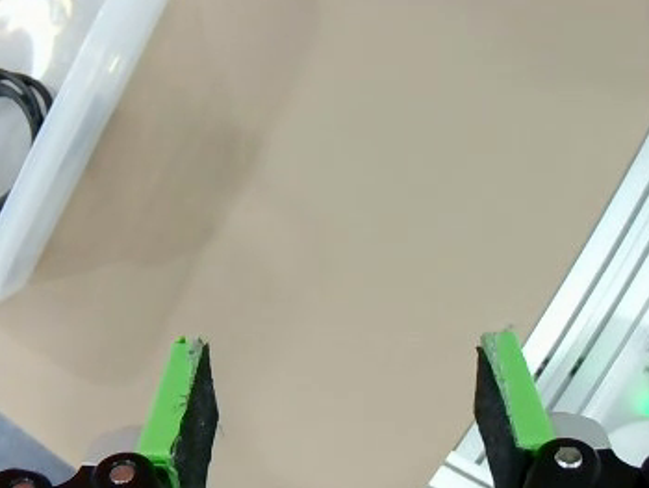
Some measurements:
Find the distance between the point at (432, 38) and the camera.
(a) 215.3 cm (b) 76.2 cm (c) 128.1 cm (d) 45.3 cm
d
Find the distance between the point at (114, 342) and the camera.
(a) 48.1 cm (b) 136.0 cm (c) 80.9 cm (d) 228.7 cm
a
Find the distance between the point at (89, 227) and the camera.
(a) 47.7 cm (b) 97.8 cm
a
